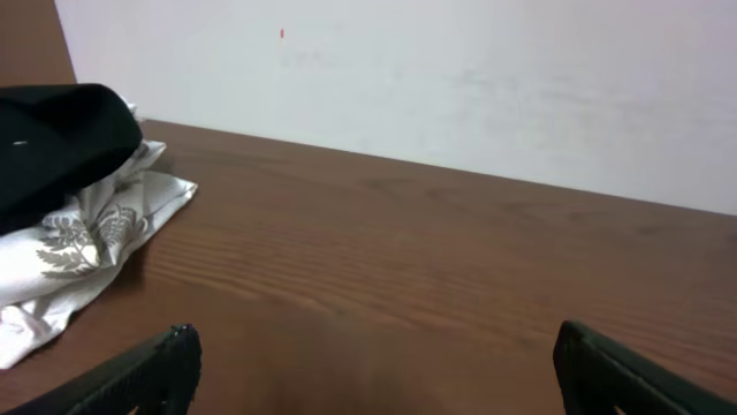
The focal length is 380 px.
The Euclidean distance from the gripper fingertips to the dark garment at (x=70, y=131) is thirty-one centimetres.
